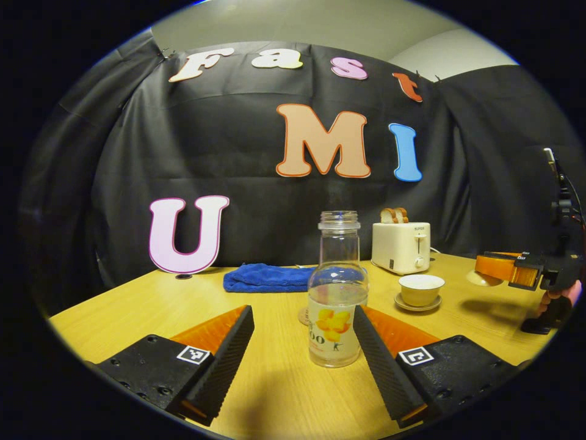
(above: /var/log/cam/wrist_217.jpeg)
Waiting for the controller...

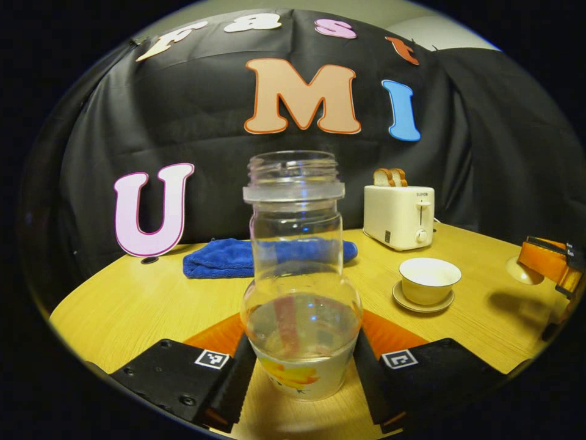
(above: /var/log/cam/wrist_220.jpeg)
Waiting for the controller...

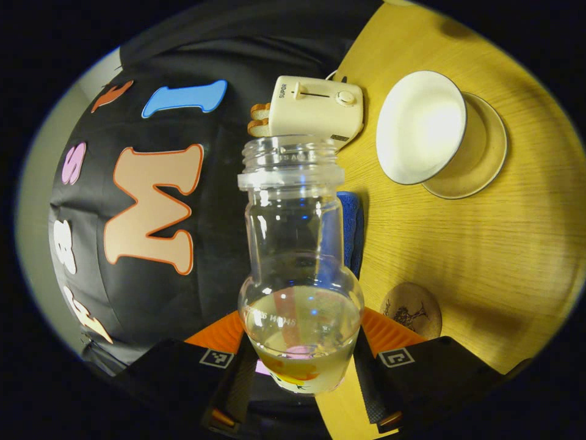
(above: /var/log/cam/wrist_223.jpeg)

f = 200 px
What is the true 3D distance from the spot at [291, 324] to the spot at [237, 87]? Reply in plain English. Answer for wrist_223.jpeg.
Measured in 3D, the distance from the spot at [291, 324] to the spot at [237, 87] is 75.6 centimetres.
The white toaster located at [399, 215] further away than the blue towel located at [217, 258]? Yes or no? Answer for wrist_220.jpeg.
Yes
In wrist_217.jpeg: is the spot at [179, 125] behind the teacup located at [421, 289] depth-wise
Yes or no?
Yes
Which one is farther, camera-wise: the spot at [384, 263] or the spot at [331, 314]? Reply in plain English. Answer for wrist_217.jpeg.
From the camera's viewpoint, the farther of the spot at [384, 263] and the spot at [331, 314] is the spot at [384, 263].
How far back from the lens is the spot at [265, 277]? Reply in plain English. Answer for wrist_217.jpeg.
The distance between the camera and the spot at [265, 277] comes out to 47.1 centimetres.
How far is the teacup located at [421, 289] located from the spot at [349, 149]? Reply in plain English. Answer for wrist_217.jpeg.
The teacup located at [421, 289] and the spot at [349, 149] are 64.0 centimetres apart.
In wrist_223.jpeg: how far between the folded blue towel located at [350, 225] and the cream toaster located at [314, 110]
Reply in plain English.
The real-world distance between the folded blue towel located at [350, 225] and the cream toaster located at [314, 110] is approximately 24.7 centimetres.
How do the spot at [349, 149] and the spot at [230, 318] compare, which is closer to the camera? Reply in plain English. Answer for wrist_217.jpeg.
For the spot at [349, 149] versus the spot at [230, 318], closer to the camera is the spot at [230, 318].
